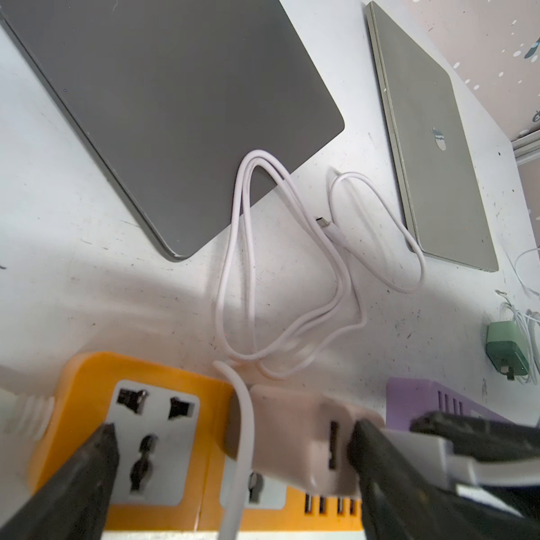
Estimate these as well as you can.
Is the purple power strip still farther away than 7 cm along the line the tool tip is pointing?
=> yes
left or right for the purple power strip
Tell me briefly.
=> Right, as far as I can tell.
